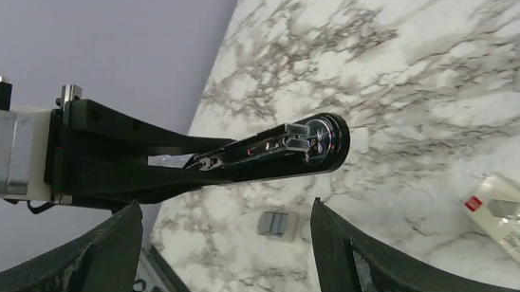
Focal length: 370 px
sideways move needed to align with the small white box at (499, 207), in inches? 6.5 inches to the right
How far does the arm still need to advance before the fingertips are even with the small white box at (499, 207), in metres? 0.043 metres
